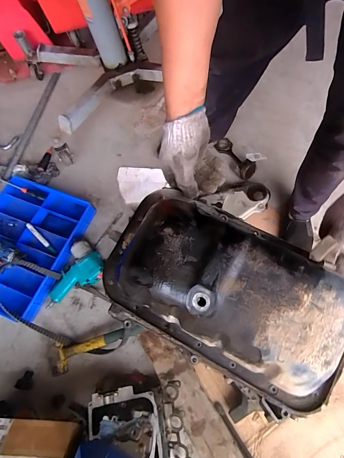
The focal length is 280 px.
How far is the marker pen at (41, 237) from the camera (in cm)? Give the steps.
Opposite edges: (26, 223), (55, 254)
Real size across the line of sight ≈ 14.9 cm
Apparent size = √((55 - 26)² + (254 - 223)²) = 42 px
Distance = focal length · real size / apparent size = 280 · 14.9 / 42 = 99.3 cm
